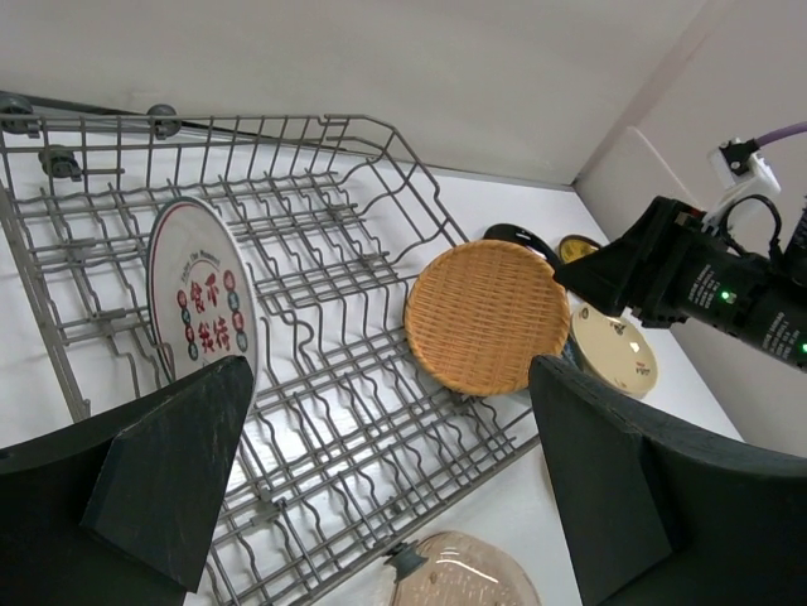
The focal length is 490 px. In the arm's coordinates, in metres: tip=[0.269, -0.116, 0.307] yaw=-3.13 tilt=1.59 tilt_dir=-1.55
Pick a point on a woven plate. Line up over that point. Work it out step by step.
Woven plate: pixel (486, 308)
Where the gripper would land: (232, 573)
Gap right in the picture ≈ 0.205 m
Gap up in the picture ≈ 0.273 m
Picture right, in the arm's axes = (cos(yaw), sin(yaw)) = (cos(-3.13), sin(-3.13)) = (-1.000, -0.012)
Picture up, in the arm's axes = (-sin(yaw), cos(yaw)) = (0.012, -1.000)
Move = gap right * picture right + gap up * picture up = 0.205 * (-1.000, -0.012) + 0.273 * (0.012, -1.000) = (-0.202, -0.275) m
Target = tip + move = (0.269, -0.116) + (-0.202, -0.275) = (0.067, -0.391) m
Length of the move = sqrt((-0.202)^2 + (-0.275)^2) = 0.341 m
Lined up before the move (within 0.02 m)? 0.341 >= 0.02, so no
